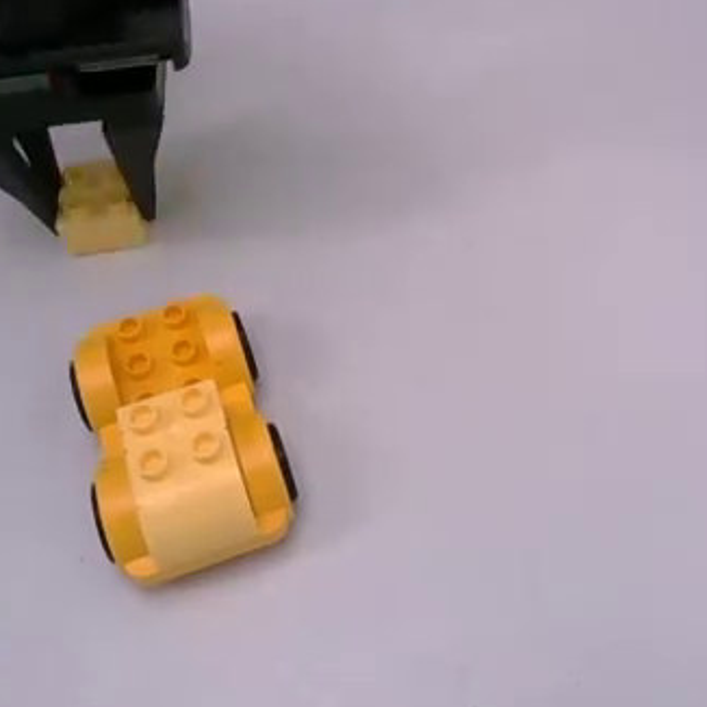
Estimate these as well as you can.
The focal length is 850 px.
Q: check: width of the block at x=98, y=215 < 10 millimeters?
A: no
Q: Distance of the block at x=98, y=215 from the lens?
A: I'd estimate 13.4 inches.
